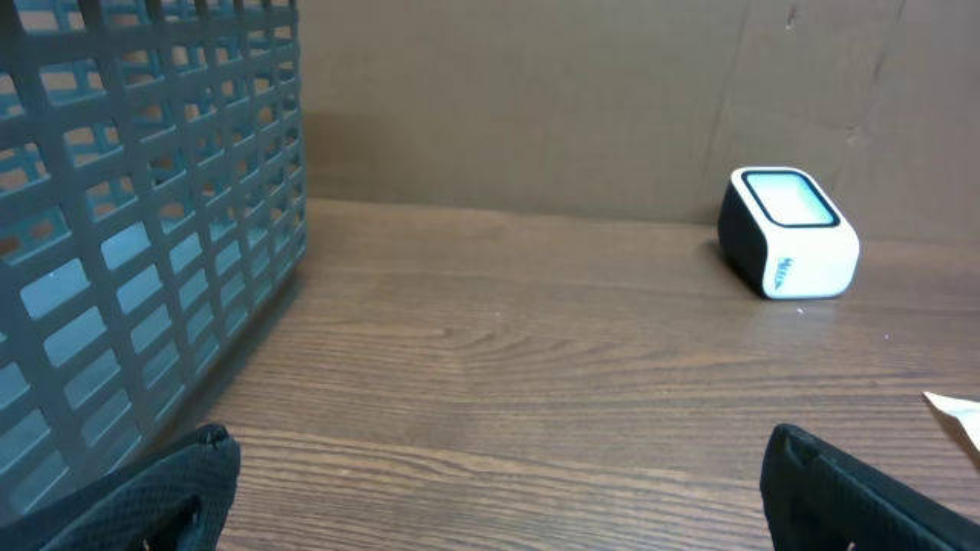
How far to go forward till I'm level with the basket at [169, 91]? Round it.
roughly 17 cm
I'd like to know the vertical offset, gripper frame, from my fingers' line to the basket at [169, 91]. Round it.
up by 5 cm
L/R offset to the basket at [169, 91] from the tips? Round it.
left by 15 cm
